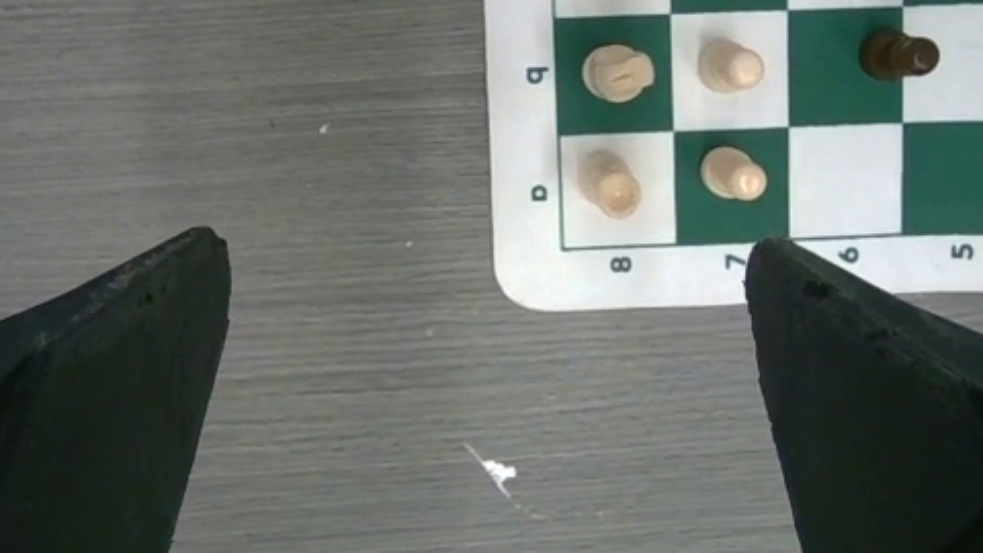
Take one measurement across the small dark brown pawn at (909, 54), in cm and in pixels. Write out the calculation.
True span ≈ 2.3 cm
Opposite edges: (861, 54), (938, 54)
Span in pixels = 938 - 861 = 77 px
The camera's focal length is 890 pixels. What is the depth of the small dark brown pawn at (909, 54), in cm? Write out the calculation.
Depth = focal length × true span / span in pixels = 890 × 2.3 / 77 = 26.6 cm
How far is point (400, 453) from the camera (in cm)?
29.3
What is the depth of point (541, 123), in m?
0.281
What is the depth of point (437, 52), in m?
0.279
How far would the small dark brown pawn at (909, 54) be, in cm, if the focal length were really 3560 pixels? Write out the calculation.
Depth = focal length × true span / span in pixels = 3560 × 2.3 / 77 = 106.3 cm
